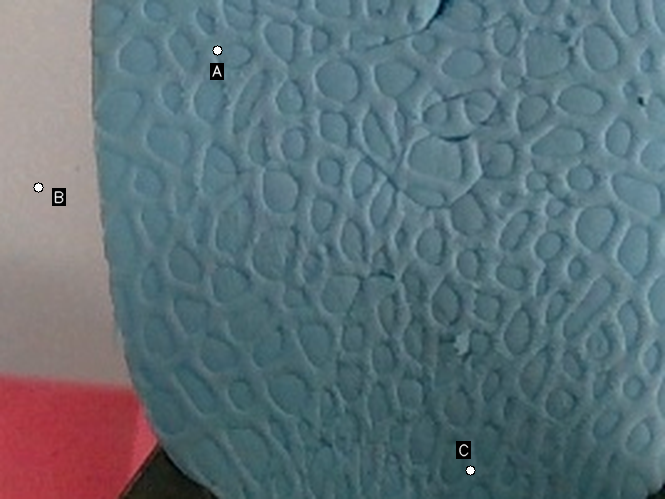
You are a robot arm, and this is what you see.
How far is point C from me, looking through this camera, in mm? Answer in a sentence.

In camera coordinates, point C has a depth of 83 mm.

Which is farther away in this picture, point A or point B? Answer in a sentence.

Of point A and point B, the more distant from the viewpoint is point B.

